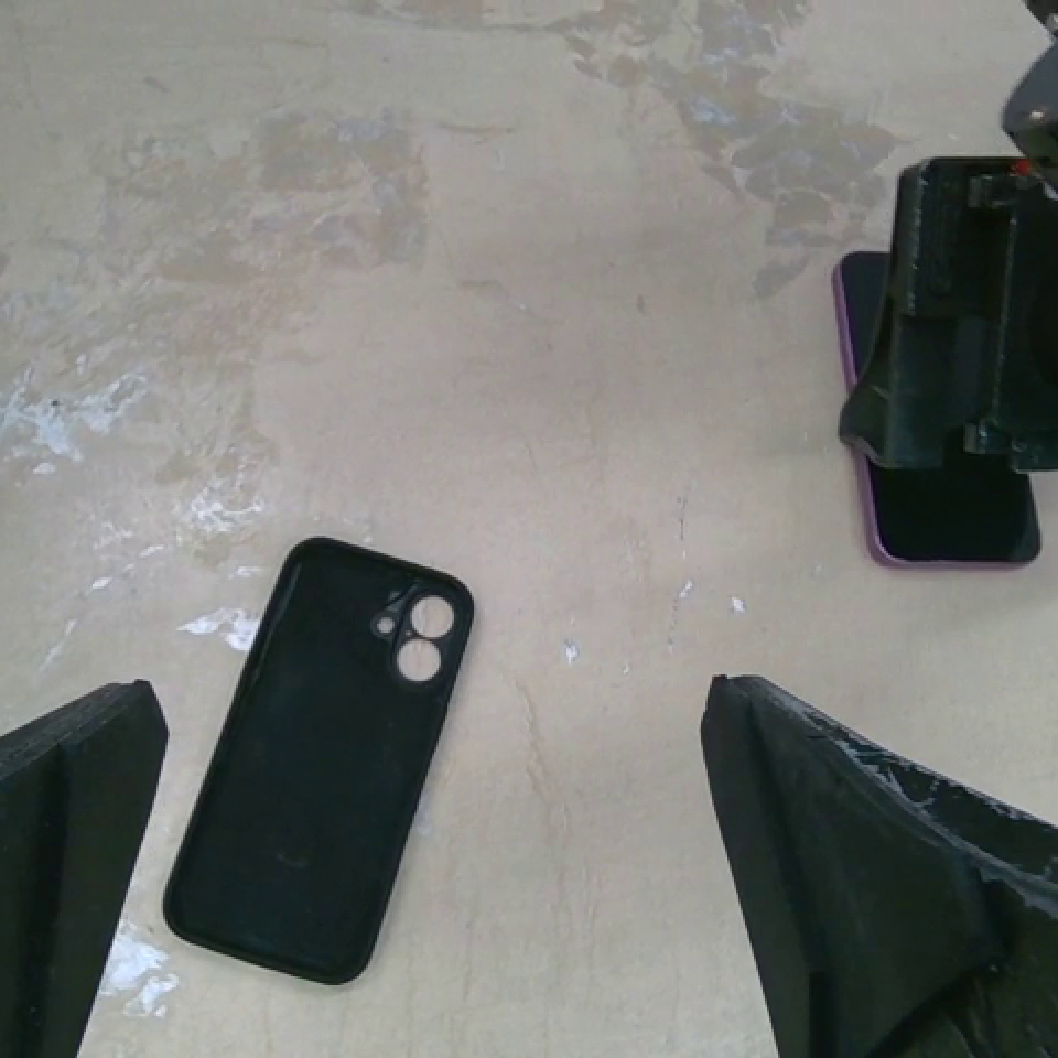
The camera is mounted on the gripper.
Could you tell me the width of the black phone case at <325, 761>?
77 millimetres
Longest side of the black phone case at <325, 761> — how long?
153 millimetres
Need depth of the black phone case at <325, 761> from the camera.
348 millimetres
